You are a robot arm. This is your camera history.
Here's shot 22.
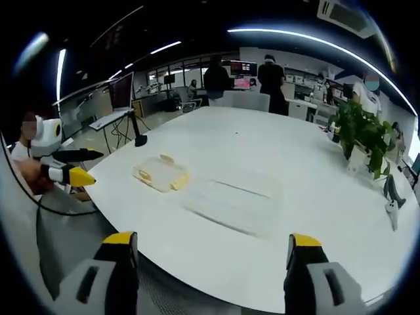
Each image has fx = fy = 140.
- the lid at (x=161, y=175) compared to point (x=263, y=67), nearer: lid at (x=161, y=175)
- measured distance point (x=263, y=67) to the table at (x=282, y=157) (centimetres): 223.9
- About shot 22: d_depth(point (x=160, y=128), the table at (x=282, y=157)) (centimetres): 32.3
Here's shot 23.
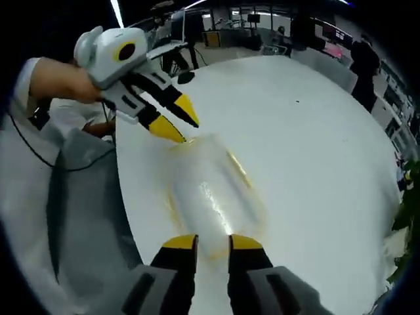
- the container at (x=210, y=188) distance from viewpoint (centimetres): 26.0
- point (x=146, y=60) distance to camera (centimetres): 13.8
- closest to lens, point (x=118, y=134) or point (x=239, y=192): point (x=239, y=192)
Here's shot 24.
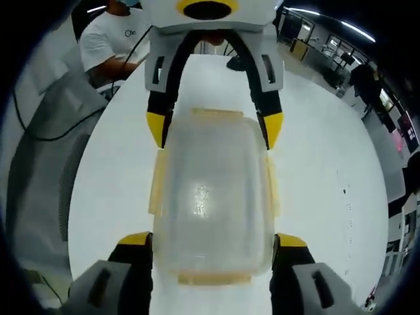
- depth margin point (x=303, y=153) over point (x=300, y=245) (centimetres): 16.5
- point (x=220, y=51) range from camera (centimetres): 166.0
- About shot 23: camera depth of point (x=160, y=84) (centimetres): 15.3
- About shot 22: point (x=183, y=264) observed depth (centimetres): 19.1
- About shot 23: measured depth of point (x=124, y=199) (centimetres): 27.0
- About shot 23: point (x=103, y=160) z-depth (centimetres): 32.4
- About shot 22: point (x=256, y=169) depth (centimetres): 40.2
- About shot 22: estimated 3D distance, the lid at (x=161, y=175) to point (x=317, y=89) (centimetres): 449.5
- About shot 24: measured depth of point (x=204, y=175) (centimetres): 17.2
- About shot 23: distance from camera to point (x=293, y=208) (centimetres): 21.6
